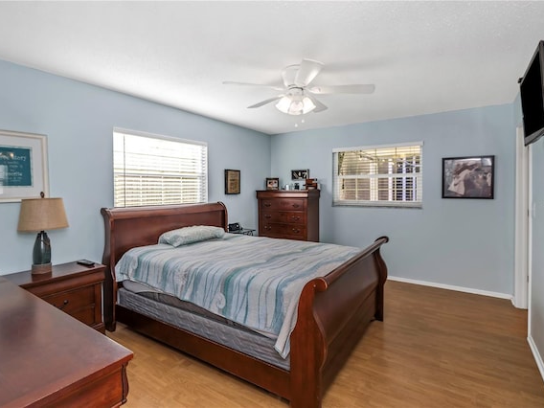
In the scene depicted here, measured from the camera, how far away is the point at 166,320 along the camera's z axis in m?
2.63

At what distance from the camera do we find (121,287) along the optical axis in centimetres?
301

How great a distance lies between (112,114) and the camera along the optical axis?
3.25m

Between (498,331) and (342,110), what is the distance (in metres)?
3.04

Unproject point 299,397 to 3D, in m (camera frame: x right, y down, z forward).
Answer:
(0.17, 1.19, 1.84)

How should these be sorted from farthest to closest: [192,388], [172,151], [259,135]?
1. [259,135]
2. [172,151]
3. [192,388]

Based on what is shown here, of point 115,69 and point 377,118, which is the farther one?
point 377,118

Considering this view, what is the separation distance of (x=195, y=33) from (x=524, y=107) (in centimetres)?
249

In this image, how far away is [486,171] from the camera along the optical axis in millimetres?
3922

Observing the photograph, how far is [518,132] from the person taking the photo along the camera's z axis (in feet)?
11.7

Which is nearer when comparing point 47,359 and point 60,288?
point 47,359

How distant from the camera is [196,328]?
2395mm

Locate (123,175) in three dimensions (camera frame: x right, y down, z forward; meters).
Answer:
(-1.71, -0.32, 3.44)

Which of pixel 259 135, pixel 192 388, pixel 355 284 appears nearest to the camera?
pixel 192 388

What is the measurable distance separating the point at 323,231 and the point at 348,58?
3286mm

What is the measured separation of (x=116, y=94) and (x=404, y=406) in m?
3.82

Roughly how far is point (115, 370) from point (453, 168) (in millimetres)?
4498

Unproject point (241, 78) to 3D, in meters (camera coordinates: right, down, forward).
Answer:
(-0.29, -1.20, 2.86)

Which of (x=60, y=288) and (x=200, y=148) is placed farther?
(x=200, y=148)

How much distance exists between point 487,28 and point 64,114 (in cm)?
354

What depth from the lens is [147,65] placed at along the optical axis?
2.60m

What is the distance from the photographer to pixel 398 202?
4.62 metres

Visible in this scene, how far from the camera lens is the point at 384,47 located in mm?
2286
